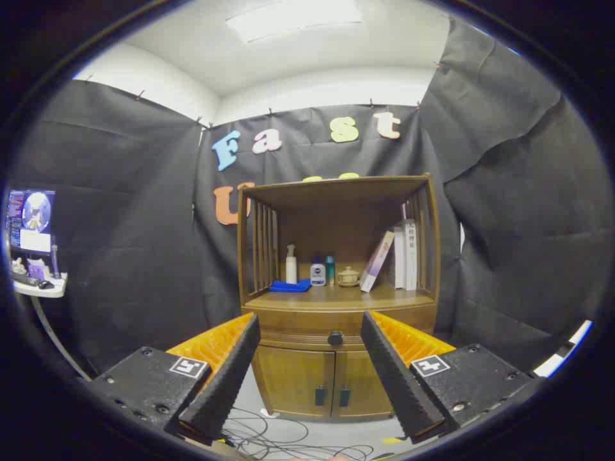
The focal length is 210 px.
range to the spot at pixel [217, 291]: 123 cm.
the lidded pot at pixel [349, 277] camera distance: 76 cm.
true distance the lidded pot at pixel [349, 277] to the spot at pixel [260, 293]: 34 cm.
